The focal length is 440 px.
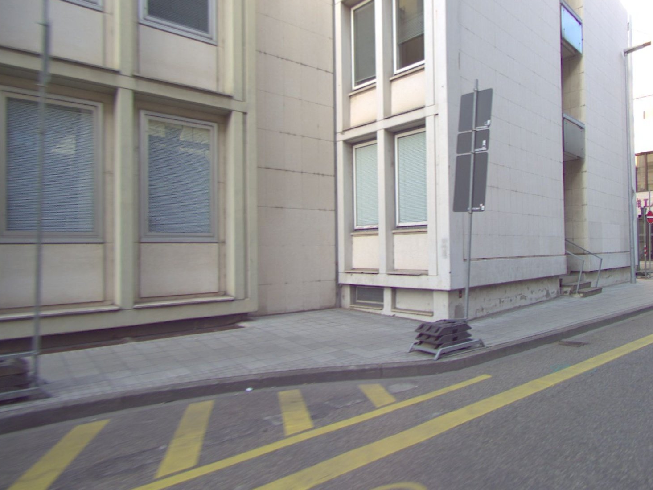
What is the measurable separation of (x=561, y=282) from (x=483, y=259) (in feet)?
14.9

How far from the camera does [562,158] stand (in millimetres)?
13902

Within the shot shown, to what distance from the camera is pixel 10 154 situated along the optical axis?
702 cm

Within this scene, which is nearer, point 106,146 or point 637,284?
point 106,146

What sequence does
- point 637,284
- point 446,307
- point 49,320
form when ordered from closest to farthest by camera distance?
point 49,320
point 446,307
point 637,284

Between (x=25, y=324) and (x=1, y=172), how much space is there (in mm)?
2145

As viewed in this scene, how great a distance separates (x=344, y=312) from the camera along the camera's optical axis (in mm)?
9574

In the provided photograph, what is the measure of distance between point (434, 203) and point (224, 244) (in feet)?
13.6

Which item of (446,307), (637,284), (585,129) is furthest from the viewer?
(637,284)

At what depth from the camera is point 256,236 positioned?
874 cm

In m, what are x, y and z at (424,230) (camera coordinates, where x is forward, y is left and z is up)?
(8.89, -2.00, 0.28)

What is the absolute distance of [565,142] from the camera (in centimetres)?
1211

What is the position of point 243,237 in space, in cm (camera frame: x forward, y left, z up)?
(862, 159, 13)

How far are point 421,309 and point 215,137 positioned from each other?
17.0 ft

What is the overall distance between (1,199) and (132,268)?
6.50ft

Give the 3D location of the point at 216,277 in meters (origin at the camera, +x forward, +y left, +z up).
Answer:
(8.64, 2.10, -0.61)

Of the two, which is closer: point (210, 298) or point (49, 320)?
point (49, 320)

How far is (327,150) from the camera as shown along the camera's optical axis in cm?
1040

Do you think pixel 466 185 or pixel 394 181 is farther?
pixel 394 181

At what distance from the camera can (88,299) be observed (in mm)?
7374

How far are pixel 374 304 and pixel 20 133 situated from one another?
275 inches

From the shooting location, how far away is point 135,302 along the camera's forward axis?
7.50m

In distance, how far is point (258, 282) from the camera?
9.33m
